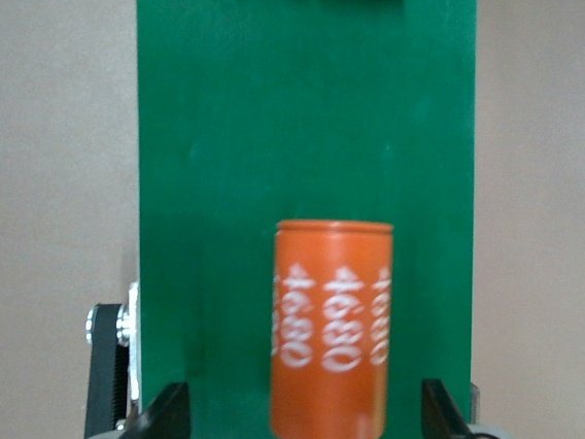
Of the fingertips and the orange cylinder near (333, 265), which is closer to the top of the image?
the orange cylinder near (333, 265)
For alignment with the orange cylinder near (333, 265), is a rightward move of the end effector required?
yes
